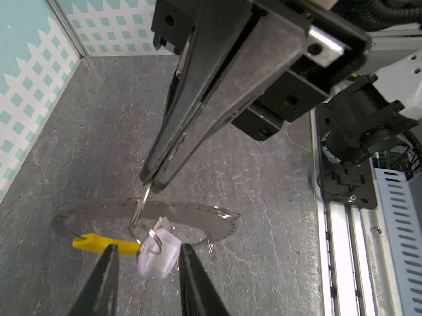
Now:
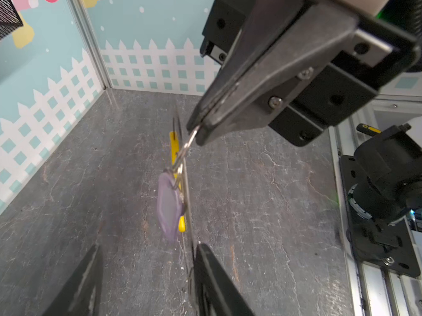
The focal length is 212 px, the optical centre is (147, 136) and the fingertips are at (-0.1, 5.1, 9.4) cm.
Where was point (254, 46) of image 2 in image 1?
[199, 85]
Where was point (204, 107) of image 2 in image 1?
[153, 166]
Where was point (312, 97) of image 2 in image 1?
[270, 97]
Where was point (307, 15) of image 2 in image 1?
[255, 33]
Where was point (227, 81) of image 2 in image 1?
[174, 131]
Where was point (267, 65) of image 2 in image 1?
[214, 106]
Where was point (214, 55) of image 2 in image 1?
[169, 48]
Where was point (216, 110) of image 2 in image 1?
[164, 168]
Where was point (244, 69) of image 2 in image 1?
[191, 114]
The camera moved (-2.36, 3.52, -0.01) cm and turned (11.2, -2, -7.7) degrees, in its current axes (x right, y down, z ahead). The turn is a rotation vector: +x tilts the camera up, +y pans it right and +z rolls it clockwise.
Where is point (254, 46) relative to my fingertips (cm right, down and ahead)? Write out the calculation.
Same point in image 1: (199, 85)
Lens distortion: small
Corrected for the turn = (199, 85) rotated by (-11.2, 2, 7.7) degrees = (209, 135)
Shift in y = 135 − 46 = 89 px
Pixels from centre = 135 − 136 = -1 px
Depth = (focal length × move down − pixels from centre × move ahead) / shift = (212 × 3.52 − (-1) × (-0.01)) / 89 = (746.24 − 0.01) / 89 = 746.23 / 89 = 8.4 cm
Right of the camera ≈ 4.2 cm
Down from the camera ≈ -3.3 cm
From the fingertips = (right, down, depth) − fingertips = (4.2, -3.3, 8.4) − (-0.1, 5.1, 9.4) = (4.3, -8.4, -1.0) cm
Between the fingers? no
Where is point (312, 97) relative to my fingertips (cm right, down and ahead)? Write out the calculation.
Same point in image 1: (270, 97)
Lens distortion: small
Corrected for the turn = (270, 97) rotated by (-11.2, 2, 7.7) degrees = (280, 156)
Shift in y = 156 − 97 = 59 px
Pixels from centre = 156 − 136 = 20 px
Depth = (focal length × move down − pixels from centre × move ahead) / shift = (212 × 3.52 − 20 × (-0.01)) / 59 = (746.24 − (-0.2)) / 59 = 746.44 / 59 = 12.7 cm
Right of the camera = (x − centre x) × depth / focal length = (312 − 147) × 12.7 / 212 = 9.9 cm
Down from the camera = (y − centre y) × depth / focal length = (97 − 136) × 12.7 / 212 = -2.3 cm
From the fingertips = (right, down, depth) − fingertips = (9.9, -2.3, 12.7) − (-0.1, 5.1, 9.4) = (10.0, -7.4, 3.3) cm
Between the fingers? no
